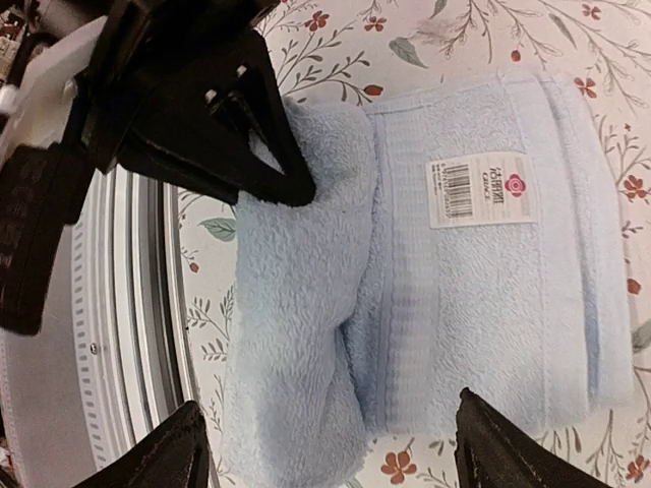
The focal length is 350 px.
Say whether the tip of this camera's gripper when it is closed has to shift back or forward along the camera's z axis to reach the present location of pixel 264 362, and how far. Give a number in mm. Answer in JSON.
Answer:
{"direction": "forward", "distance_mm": 28}

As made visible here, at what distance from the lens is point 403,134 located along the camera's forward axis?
0.563 feet

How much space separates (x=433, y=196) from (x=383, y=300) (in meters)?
0.055

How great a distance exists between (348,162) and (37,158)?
12.7cm

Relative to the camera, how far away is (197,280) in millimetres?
212

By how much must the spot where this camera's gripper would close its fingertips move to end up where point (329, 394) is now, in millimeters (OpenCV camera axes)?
(-1, 9, 36)

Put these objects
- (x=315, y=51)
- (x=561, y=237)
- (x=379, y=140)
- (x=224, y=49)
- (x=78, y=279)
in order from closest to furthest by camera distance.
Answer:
(x=224, y=49)
(x=561, y=237)
(x=379, y=140)
(x=315, y=51)
(x=78, y=279)

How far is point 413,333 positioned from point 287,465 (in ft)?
0.263

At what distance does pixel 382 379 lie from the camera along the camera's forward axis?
153 millimetres

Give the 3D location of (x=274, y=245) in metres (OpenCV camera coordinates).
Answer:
(-0.021, 0.001, 0.133)

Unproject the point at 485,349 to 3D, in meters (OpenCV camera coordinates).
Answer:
(0.071, 0.048, 0.139)

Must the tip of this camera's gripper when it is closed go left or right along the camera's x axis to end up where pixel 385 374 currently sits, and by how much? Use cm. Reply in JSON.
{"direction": "right", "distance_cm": 2.6}

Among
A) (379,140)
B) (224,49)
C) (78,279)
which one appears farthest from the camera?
(78,279)

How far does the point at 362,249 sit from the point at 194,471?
0.376 ft

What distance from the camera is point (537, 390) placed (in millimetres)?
125

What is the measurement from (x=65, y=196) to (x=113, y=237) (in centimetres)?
22.7

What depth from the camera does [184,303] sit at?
214 mm

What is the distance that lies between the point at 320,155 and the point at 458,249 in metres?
0.076

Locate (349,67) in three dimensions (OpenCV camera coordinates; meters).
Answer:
(0.014, -0.106, 0.193)

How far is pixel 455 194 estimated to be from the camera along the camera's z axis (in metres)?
0.156

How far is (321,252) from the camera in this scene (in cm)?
14.0

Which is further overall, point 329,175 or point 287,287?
point 329,175

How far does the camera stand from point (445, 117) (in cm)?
16.4

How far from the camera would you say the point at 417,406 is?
0.478ft

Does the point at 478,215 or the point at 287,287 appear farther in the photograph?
the point at 478,215

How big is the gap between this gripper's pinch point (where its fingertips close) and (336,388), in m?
0.041

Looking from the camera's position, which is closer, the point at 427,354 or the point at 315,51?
the point at 427,354
